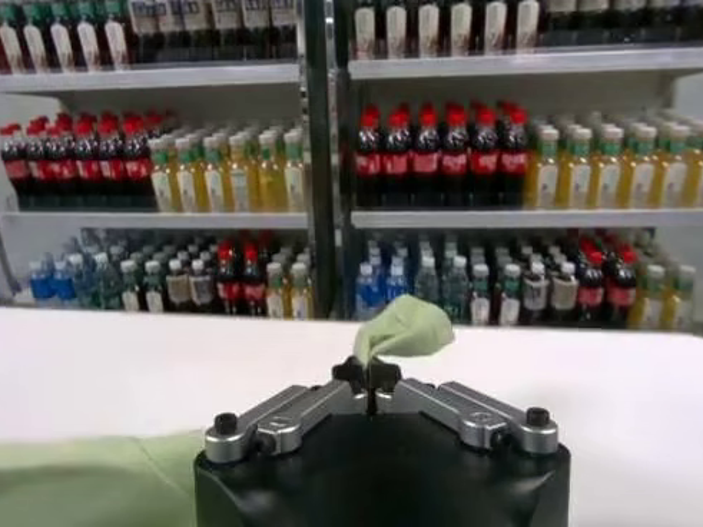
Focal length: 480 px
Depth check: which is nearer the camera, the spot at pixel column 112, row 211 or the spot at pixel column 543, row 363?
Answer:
The spot at pixel column 543, row 363
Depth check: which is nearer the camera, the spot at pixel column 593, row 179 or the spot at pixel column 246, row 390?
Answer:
The spot at pixel column 246, row 390
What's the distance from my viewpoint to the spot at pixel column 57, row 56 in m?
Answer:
Approx. 1.24 m
